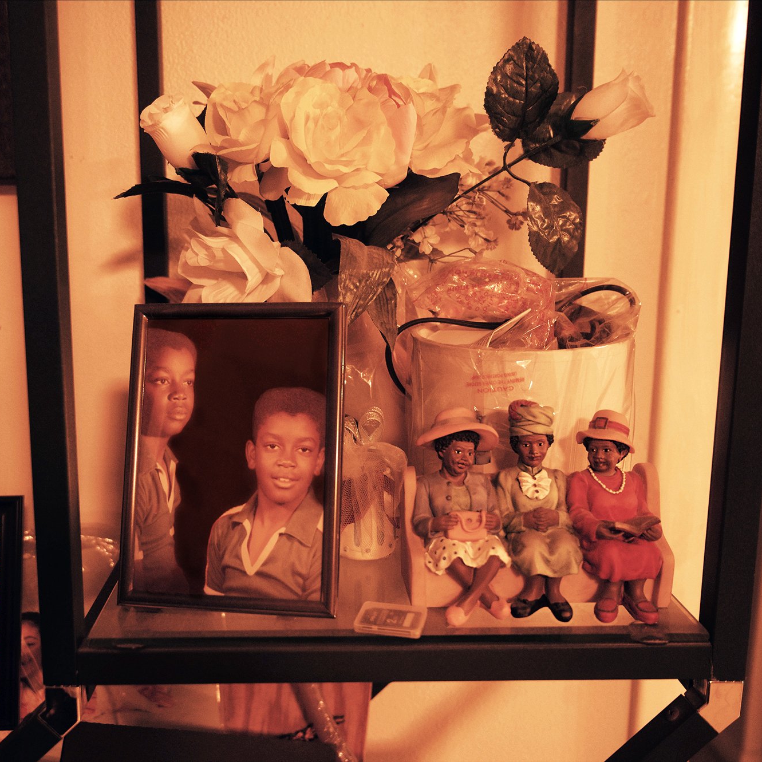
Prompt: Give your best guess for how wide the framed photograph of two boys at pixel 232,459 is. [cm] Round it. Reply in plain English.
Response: The framed photograph of two boys at pixel 232,459 has a width of 17cm.

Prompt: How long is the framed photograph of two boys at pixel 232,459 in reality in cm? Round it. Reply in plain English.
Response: The overall length of the framed photograph of two boys at pixel 232,459 works out to 24cm.

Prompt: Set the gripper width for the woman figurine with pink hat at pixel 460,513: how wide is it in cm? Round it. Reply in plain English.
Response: The width across the woman figurine with pink hat at pixel 460,513 works out to 6cm.

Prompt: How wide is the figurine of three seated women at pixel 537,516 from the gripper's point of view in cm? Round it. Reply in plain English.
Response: The figurine of three seated women at pixel 537,516 measures 19cm across.

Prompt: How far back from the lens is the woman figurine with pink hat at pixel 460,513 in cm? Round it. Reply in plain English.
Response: Seen from the camera, the woman figurine with pink hat at pixel 460,513 lies at a depth of 60cm.

